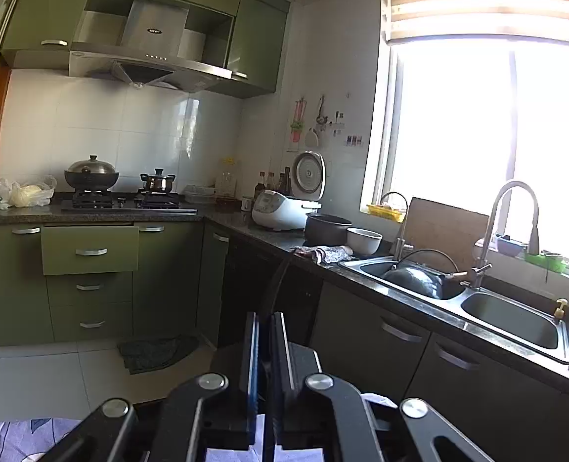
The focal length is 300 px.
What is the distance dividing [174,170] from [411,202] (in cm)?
157.3

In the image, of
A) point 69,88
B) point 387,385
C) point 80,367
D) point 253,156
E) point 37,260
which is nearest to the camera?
point 387,385

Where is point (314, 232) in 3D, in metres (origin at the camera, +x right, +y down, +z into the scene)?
(0.127, 0.008, 1.303)

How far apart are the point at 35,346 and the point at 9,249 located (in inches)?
23.63

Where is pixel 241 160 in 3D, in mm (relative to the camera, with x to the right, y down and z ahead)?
(-315, -531, 2238)

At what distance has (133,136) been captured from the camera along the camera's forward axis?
1781 millimetres

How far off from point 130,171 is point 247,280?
1.177m

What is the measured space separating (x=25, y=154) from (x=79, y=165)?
50.5 cm

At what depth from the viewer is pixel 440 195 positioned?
1.349 meters

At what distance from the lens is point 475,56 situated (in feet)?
3.679

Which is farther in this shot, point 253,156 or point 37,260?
point 253,156

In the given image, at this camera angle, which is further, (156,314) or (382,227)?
(156,314)

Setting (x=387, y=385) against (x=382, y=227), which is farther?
(x=382, y=227)

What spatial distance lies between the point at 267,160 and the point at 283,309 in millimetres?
1202

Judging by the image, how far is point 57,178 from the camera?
4.908 feet

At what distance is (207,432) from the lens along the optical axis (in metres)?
0.062

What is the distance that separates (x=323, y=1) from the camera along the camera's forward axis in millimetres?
1684

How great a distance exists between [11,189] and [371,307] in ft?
5.752

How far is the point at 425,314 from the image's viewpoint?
0.708 metres

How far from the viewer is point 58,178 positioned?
1500mm

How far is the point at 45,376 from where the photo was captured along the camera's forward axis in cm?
105.0

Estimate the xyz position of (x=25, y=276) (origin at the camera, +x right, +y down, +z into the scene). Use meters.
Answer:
(-1.237, 0.202, 1.053)

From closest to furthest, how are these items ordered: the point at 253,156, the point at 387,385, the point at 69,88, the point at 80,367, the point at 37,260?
the point at 387,385
the point at 37,260
the point at 80,367
the point at 69,88
the point at 253,156
